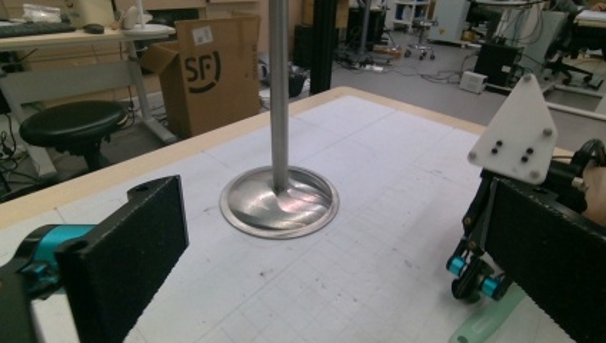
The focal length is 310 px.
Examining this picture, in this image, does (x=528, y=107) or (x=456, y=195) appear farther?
(x=456, y=195)

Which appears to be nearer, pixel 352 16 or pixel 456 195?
pixel 456 195

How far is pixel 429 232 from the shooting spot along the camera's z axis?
0.36m

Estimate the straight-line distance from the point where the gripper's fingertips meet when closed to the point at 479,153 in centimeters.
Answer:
18.0

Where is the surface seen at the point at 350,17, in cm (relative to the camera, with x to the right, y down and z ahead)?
(55.1, -178.1, 357.7)

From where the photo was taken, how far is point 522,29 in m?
2.96

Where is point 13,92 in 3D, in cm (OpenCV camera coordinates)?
(-141.1, -38.7, 150.2)

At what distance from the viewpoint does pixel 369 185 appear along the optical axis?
43.7 centimetres

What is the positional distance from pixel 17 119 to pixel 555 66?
4.52m

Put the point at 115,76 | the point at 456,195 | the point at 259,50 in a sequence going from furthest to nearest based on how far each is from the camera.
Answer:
the point at 259,50, the point at 115,76, the point at 456,195

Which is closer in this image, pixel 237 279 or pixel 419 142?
pixel 237 279

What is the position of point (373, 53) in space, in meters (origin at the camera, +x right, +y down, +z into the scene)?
(0.861, -1.444, 3.783)

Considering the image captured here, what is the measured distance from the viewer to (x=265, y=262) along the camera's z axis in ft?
1.02

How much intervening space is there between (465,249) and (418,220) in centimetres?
10.1

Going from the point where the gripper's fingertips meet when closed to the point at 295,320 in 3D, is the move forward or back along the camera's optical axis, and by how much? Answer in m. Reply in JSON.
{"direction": "forward", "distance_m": 0.145}

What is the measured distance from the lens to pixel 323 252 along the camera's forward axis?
0.33 metres

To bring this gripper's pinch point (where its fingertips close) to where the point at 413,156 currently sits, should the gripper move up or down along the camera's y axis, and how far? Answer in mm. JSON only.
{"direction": "up", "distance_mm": 33}

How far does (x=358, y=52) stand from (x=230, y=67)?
228.9 centimetres

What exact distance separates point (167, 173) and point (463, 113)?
2.54 metres

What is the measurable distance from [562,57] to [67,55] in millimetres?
4322

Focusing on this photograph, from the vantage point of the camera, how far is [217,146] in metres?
0.52

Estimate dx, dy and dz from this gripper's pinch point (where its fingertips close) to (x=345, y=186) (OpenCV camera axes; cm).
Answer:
(4.9, 1.3, 31.8)

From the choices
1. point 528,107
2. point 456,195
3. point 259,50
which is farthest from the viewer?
point 259,50

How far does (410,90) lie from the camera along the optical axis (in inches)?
114.28

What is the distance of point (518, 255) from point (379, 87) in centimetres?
305.6

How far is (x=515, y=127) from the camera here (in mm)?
225

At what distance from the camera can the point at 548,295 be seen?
69 mm
